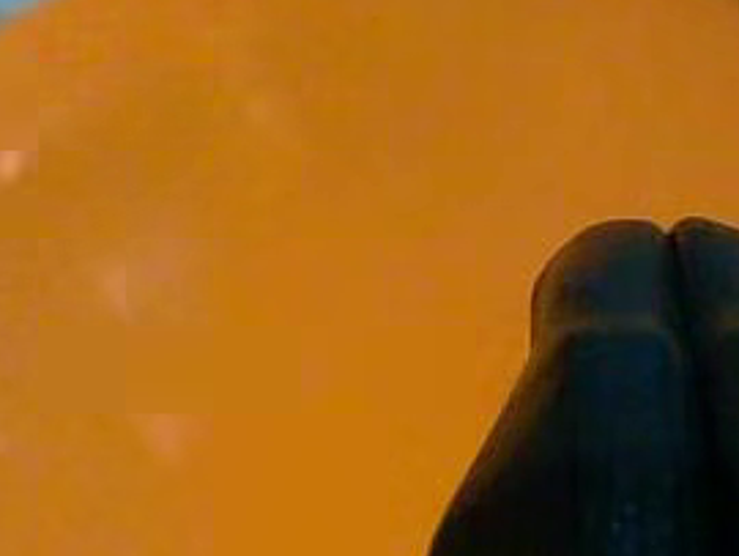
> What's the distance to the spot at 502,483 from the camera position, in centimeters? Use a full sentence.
In this image, the depth of the spot at 502,483 is roughly 6.8 cm.
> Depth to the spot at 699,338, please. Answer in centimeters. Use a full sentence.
The z-distance from the camera to the spot at 699,338 is 7.5 cm.
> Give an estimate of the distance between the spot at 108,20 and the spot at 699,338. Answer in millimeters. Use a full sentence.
A straight line from the spot at 108,20 to the spot at 699,338 would be 169 mm long.
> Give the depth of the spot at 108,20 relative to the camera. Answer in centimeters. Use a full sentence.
The estimated depth of the spot at 108,20 from the camera is 21.8 cm.
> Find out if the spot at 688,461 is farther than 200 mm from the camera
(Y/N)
N.
